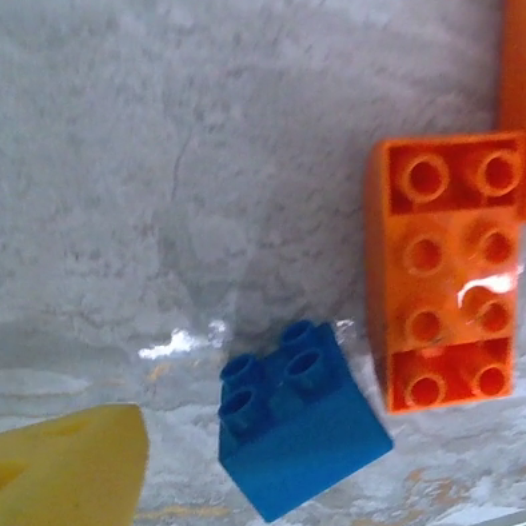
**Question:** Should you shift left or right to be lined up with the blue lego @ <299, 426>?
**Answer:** left

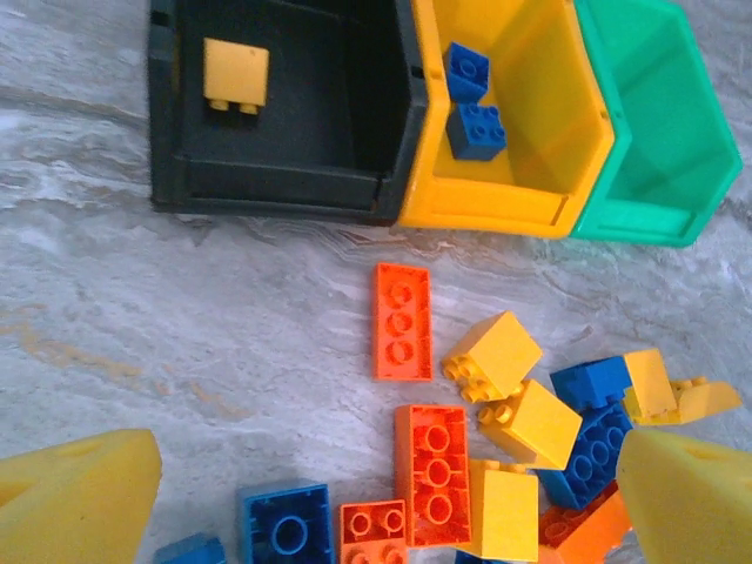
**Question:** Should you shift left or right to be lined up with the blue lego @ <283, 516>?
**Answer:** left

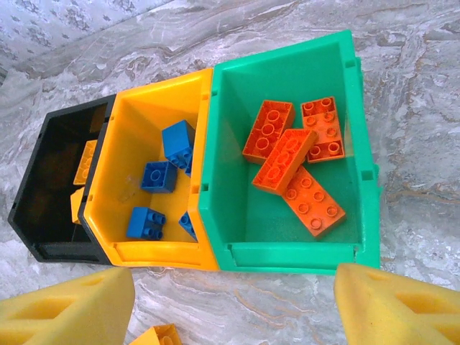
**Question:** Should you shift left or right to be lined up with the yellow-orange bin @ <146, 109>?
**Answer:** left

